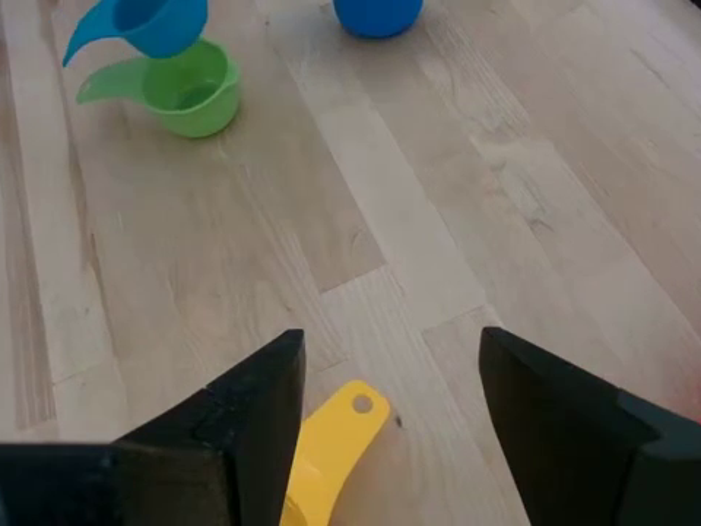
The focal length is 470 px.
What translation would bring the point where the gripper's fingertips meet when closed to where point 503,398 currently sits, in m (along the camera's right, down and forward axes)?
(0.021, 0.007, -0.016)

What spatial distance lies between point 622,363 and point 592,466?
0.23m

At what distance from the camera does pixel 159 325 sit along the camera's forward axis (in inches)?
12.24

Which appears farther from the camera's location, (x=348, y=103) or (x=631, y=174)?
(x=348, y=103)

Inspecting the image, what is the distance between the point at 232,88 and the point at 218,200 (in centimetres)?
8.5

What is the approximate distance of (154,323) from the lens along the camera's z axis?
1.023ft

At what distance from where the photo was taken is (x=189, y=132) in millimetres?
350

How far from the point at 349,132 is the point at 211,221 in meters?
0.12

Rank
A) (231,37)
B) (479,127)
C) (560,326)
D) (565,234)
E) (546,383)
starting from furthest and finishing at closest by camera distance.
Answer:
(231,37) > (479,127) > (565,234) > (560,326) > (546,383)

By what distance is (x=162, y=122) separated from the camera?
0.35 metres

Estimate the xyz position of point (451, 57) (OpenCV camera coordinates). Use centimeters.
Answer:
(7.9, -16.0, 36.9)

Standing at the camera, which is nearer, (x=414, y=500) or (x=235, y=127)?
(x=414, y=500)

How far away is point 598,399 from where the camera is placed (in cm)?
7.0

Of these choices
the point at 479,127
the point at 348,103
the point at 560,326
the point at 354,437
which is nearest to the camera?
the point at 354,437

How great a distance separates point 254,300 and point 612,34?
1.084ft

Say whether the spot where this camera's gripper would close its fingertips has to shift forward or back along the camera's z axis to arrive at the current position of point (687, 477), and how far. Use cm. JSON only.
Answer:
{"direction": "back", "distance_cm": 5.9}

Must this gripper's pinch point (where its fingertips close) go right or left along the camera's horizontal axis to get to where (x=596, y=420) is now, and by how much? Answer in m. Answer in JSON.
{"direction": "right", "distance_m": 0.024}

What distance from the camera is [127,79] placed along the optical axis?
35.7cm

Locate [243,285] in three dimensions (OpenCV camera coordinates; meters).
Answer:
(-0.072, 0.015, 0.315)

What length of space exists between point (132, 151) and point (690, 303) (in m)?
0.40

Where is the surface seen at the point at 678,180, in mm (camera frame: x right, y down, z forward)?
(211, -53, 304)

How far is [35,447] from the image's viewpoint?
35 millimetres

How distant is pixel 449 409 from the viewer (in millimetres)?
267

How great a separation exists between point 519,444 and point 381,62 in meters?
0.35

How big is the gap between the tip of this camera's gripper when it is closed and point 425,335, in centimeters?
18.2

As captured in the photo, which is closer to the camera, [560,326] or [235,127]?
[560,326]

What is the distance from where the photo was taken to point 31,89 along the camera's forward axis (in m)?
0.42
